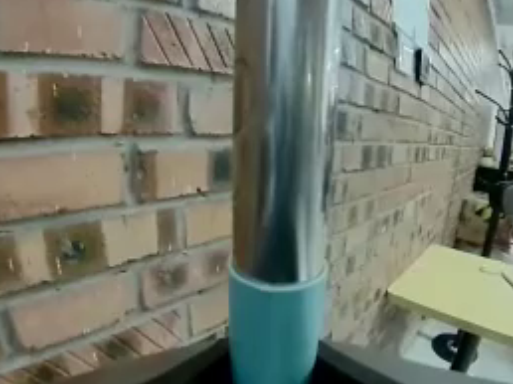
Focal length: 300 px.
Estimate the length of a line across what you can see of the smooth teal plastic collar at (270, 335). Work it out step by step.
Actual size ≈ 2.4 cm
Edge pixels: (229, 333), (319, 338)
Size in pixels = √((319 − 229)² + (338 − 333)²) = 90 px
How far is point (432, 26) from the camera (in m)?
0.777
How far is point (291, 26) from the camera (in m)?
0.054
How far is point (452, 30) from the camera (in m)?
0.975
